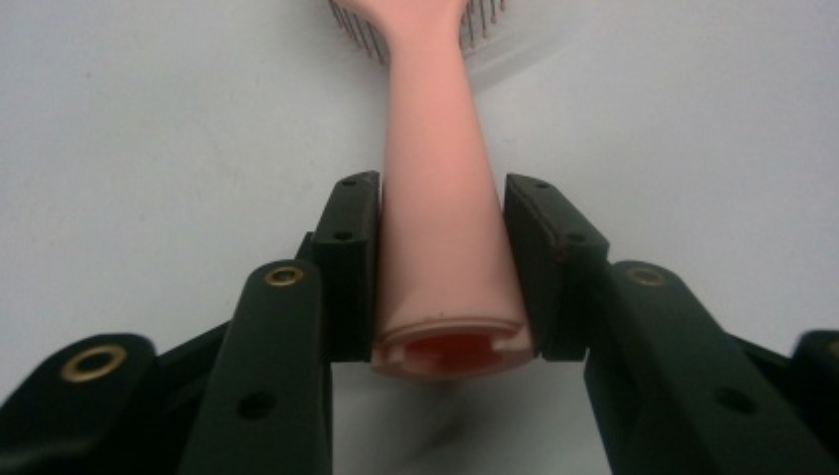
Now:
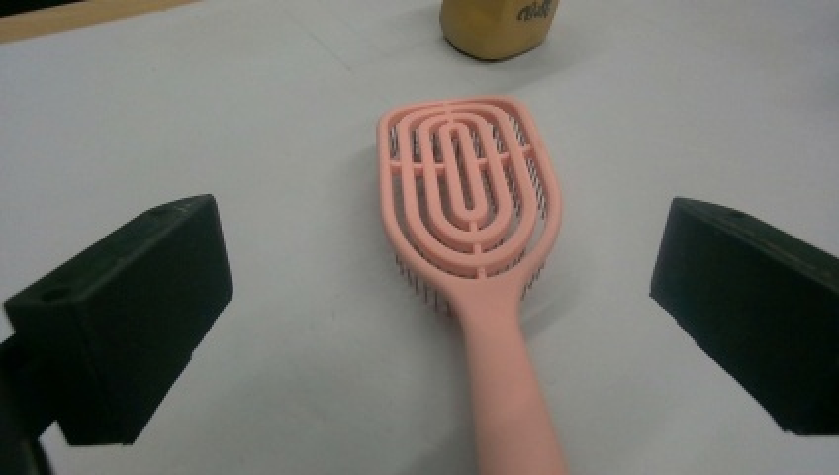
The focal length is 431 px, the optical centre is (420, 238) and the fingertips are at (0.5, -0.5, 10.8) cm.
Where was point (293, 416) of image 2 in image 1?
[202, 176]
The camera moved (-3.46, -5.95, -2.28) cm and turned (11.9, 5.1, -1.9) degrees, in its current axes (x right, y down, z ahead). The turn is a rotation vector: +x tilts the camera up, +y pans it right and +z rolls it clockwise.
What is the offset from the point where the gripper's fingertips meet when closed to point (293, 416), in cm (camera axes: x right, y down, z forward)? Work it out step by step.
Same point in image 1: (202, 176)
Lens distortion: small
Corrected for the turn = (202, 176) rotated by (-11.9, -5.1, 1.9) degrees = (155, 257)
Disparity in y = 257 - 416 = -159 px
Pixels from centre = 257 - 238 = 19 px
Depth = (focal length * move down - pixels from centre * move ahead) / disparity = (431 * (-5.95) - 19 * (-2.28)) / (-159) = (-2564.45 - (-43.32)) / (-159) = -2521.13 / (-159) = 15.9 cm
Right of the camera = (x - centre x) * depth / focal length = (293 - 420) * 15.9 / 431 = -4.7 cm
Down from the camera = (y - centre y) * depth / focal length = (416 - 238) * 15.9 / 431 = 6.6 cm
From the fingertips = (right, down, depth) - fingertips = (-4.7, 6.6, 15.9) - (0.5, -0.5, 10.8) = (-5.2, 7.1, 5.1) cm
Would closing now pinch that exact spot? no
